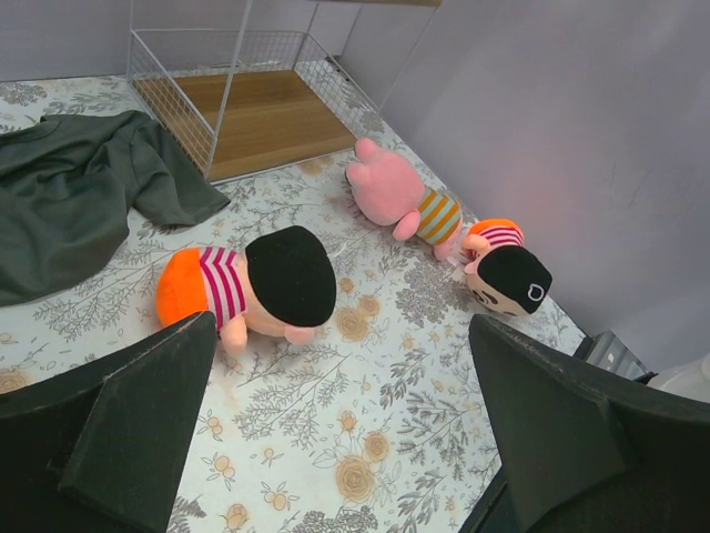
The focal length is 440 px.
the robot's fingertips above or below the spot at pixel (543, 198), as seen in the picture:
below
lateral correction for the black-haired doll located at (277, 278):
left
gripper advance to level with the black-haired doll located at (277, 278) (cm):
17.3
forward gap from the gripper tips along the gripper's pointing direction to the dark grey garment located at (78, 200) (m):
0.246
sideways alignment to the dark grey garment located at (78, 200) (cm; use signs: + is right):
-26.9
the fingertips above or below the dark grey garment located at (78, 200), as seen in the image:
below
